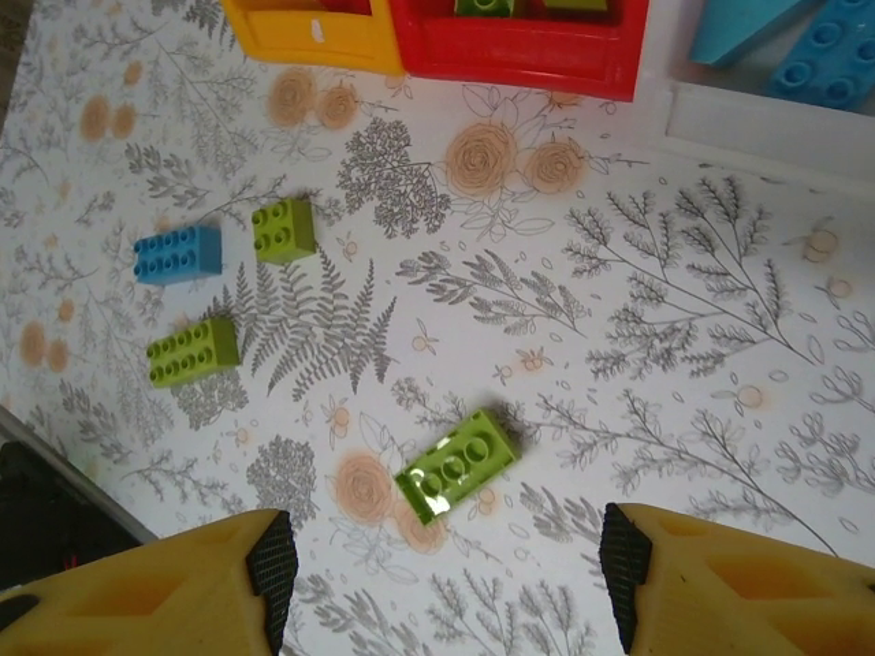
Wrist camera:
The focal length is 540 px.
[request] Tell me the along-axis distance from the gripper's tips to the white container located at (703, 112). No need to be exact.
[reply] That'd be 15 cm.
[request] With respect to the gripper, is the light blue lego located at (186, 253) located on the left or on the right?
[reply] I'm going with left.
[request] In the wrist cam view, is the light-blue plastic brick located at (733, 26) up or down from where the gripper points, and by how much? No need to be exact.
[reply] Looks like 9 cm up.
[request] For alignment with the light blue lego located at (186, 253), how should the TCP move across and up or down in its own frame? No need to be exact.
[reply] It's 17 cm left and 3 cm down.
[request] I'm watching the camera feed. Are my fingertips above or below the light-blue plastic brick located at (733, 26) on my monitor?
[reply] The fingertips appear below the light-blue plastic brick located at (733, 26) in the photo.
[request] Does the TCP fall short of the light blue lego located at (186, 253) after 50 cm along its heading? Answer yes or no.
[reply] No
